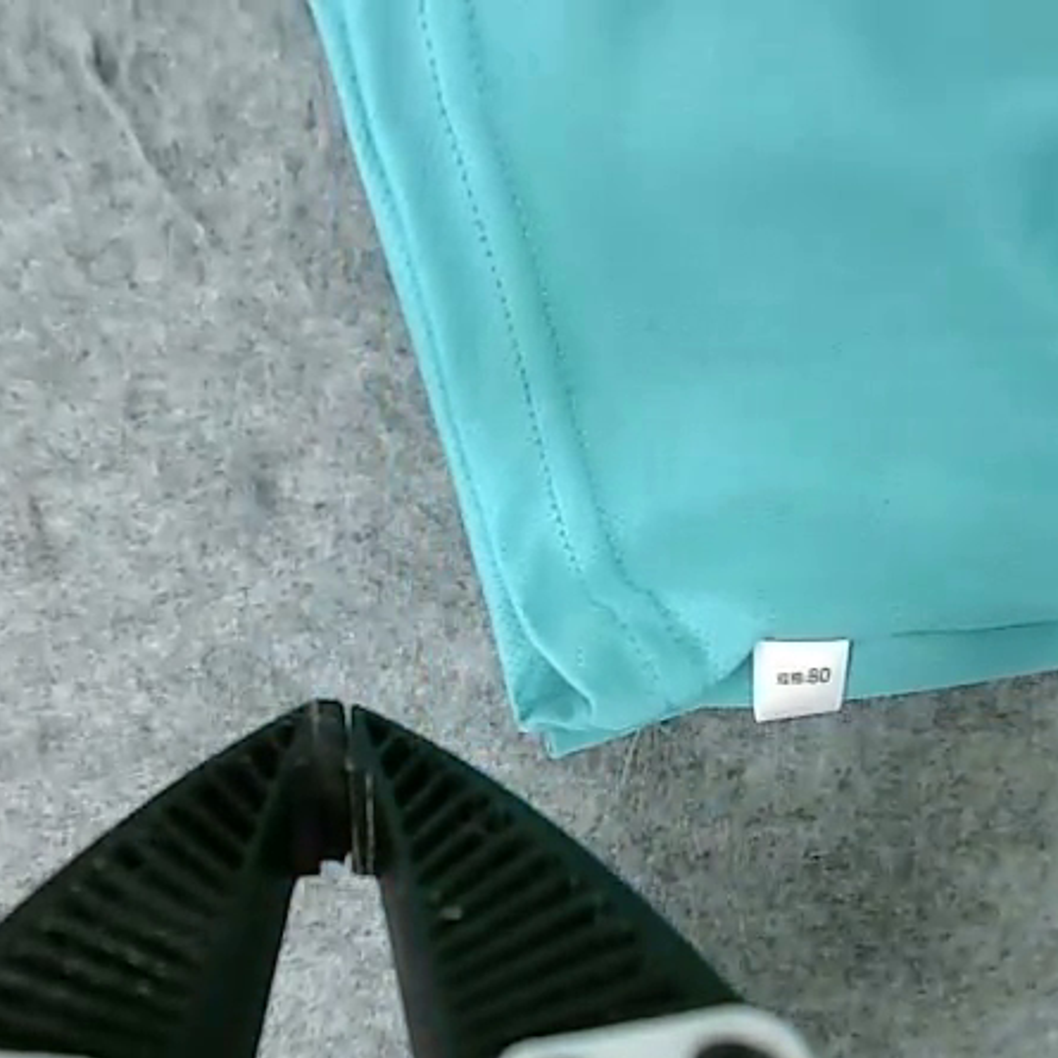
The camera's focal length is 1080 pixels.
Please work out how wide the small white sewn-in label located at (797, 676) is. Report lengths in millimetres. 17 mm
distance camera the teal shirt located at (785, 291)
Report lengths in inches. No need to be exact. 7 in
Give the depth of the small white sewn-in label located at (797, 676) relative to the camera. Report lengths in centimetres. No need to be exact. 19 cm
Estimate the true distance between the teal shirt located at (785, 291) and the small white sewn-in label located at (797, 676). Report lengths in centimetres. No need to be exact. 7 cm
